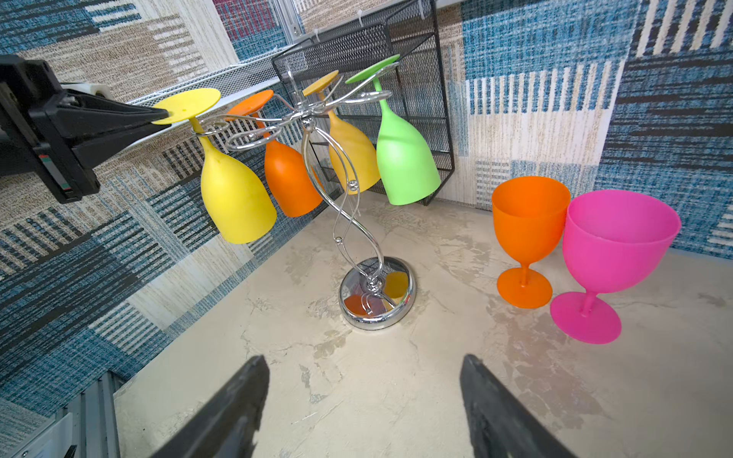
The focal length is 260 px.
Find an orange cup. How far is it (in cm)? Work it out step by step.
Location: (530, 201)
Edges: (510, 303), (535, 176)
Size in pixels = √((535 − 510)² + (303 − 176)²) = 129 px
Real size ≈ 18.6 cm
Distance = focal length × real size ÷ size in pixels = 260 × 18.6 ÷ 129 = 37.5 cm
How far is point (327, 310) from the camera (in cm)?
49.8
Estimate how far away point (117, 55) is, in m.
0.459
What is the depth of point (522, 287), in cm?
41.3
